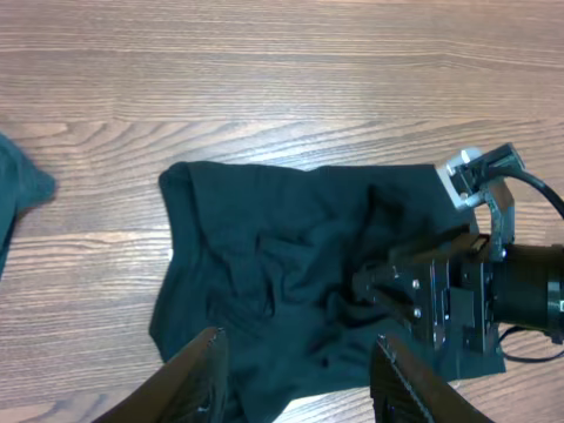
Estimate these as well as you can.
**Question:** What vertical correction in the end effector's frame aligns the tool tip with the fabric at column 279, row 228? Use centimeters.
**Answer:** 13.4 down

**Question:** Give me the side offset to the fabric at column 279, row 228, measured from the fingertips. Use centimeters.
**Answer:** 2.6 to the left

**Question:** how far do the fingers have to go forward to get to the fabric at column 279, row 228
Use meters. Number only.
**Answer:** 0.309

